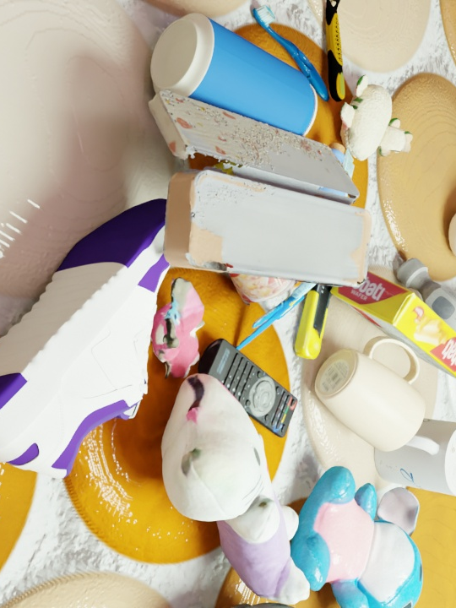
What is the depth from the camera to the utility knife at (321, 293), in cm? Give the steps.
Edge pixels: (346, 151), (304, 358)
Physical size across the line of sight ≈ 22.7 cm
Size in the image = sqrt((346 - 304)^2 + (358 - 151)^2) = 211 px
Focal length ≈ 770 px
Depth = focal length * physical size / size in the image = 770 * 22.7 / 211 = 82.8 cm
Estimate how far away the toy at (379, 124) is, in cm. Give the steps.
Edge pixels: (365, 75), (365, 160)
Physical size across the line of sight ≈ 9.5 cm
Size in the image = 160 - 75 = 85 px
Depth = focal length * physical size / size in the image = 770 * 9.5 / 85 = 86.1 cm
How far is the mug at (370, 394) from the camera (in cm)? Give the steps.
Edge pixels: (382, 338), (383, 451)
Physical size across the line of sight ≈ 12.3 cm
Size in the image = sqrt((383 - 382)^2 + (451 - 338)^2) = 113 px
Depth = focal length * physical size / size in the image = 770 * 12.3 / 113 = 83.8 cm
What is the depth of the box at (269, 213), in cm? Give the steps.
Edge pixels: (165, 216), (369, 216)
Physical size across the line of sight ≈ 17.0 cm
Size in the image = 369 - 165 = 204 px
Depth = focal length * physical size / size in the image = 770 * 17.0 / 204 = 64.2 cm
